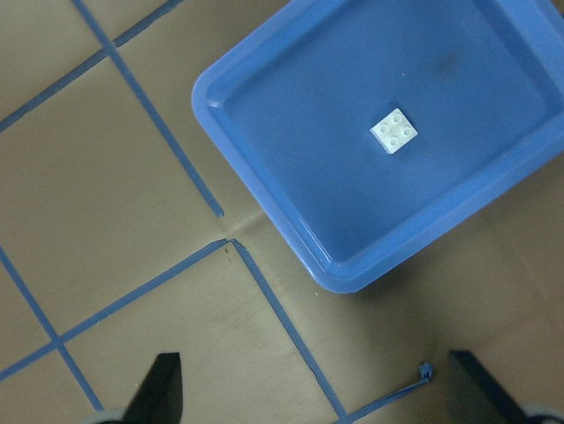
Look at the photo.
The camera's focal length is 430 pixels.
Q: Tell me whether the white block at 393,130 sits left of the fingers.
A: No
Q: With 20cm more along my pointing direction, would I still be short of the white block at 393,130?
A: Yes
